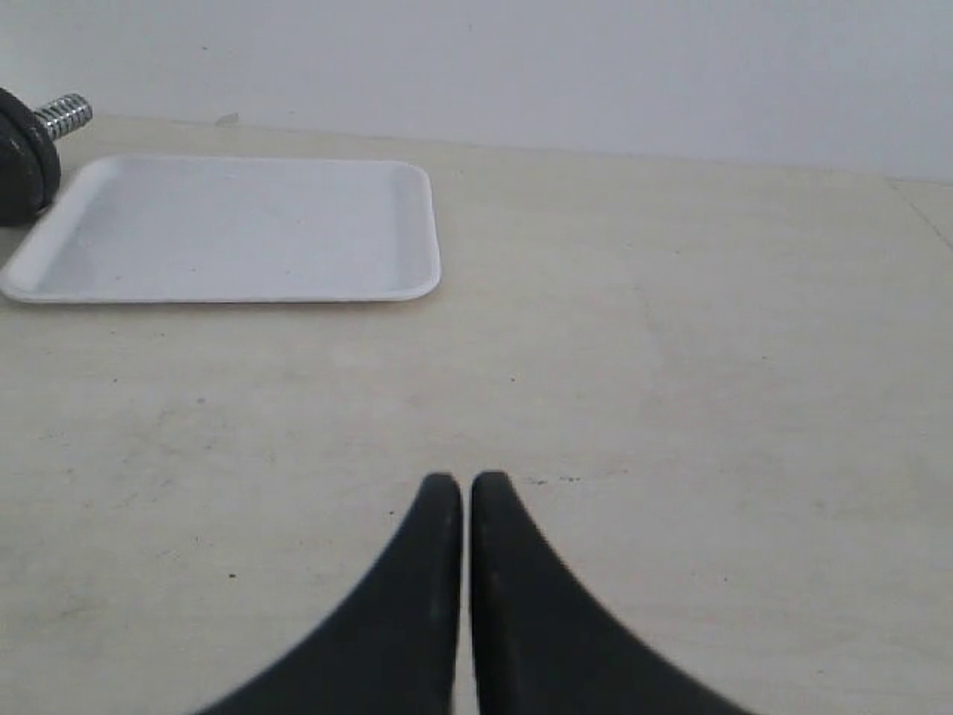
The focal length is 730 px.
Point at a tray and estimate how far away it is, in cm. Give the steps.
Position in the image: (224, 231)
Edge pixels: (30, 229), (435, 229)
Apparent span = 435 - 30 = 405 px
Physical span ~ 26.5 cm
Depth = focal length * physical span / apparent span = 730 * 26.5 / 405 = 47.8 cm
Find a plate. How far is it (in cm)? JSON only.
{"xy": [253, 231], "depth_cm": 51.8}
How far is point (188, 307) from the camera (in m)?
0.441
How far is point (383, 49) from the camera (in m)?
0.626
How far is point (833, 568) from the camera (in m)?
0.319
